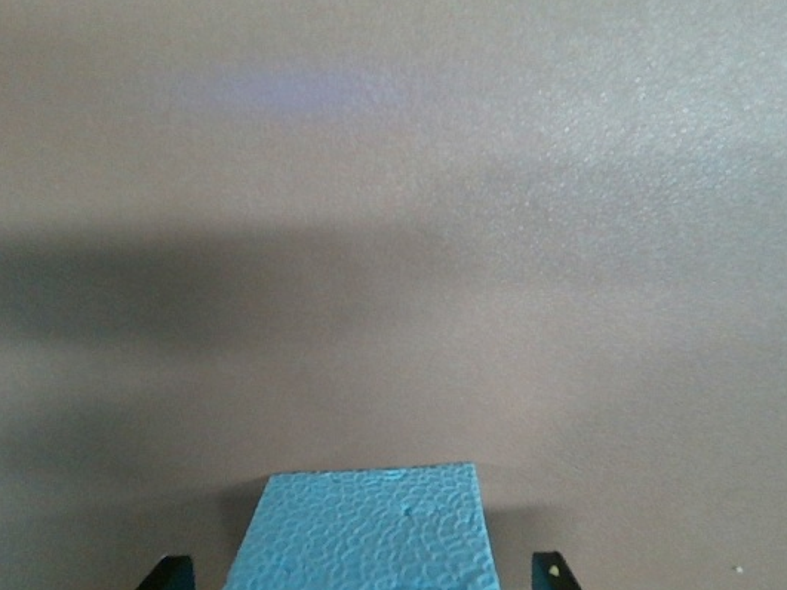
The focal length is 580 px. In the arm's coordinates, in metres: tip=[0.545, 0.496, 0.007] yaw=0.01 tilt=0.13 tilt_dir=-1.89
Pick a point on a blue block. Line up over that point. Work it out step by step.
Blue block: at (359, 580)
Where the gripper would land: (368, 544)
Error right in the picture ≈ 0.003 m
Error up in the picture ≈ 0.022 m, ignoring height (the point only appears below the landing spot because of the viewpoint)
Picture right, in the arm's axes = (cos(yaw), sin(yaw)) = (cos(0.01), sin(0.01)) = (1.000, 0.010)
Picture up, in the arm's axes = (-sin(yaw), cos(yaw)) = (-0.010, 1.000)
Move = error right × picture right + error up × picture up = 0.003 × (1.000, 0.010) + 0.022 × (-0.010, 1.000) = (0.003, 0.022) m
Target = tip + move = (0.545, 0.496) + (0.003, 0.022) = (0.548, 0.518) m
Length of the move = √(0.003² + 0.022²) = 0.022 m
Lined up before moving (within 0.02 m)? 0.022 ≥ 0.02, so no
